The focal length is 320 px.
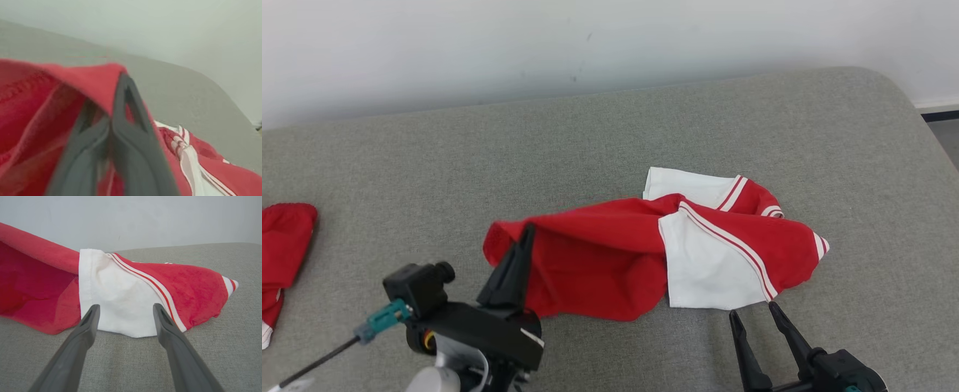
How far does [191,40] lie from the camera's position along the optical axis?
0.828 metres

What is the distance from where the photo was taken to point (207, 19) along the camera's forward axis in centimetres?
79.4

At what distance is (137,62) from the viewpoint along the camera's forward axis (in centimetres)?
55.0

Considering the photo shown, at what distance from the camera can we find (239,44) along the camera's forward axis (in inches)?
36.60

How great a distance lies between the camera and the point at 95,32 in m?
0.671

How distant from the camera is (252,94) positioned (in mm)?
1160

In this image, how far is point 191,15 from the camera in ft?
2.489

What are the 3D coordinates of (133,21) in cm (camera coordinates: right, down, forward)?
(0.5, -17.3, 69.6)

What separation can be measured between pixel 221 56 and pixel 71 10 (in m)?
0.510

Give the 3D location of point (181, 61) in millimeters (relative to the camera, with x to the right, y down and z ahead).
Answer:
(138, -103, 865)

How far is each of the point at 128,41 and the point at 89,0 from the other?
0.164m

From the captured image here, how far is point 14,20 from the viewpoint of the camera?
0.564 m

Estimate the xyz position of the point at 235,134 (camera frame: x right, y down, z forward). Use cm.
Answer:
(19.0, 6.6, 58.9)

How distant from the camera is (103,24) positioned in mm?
665
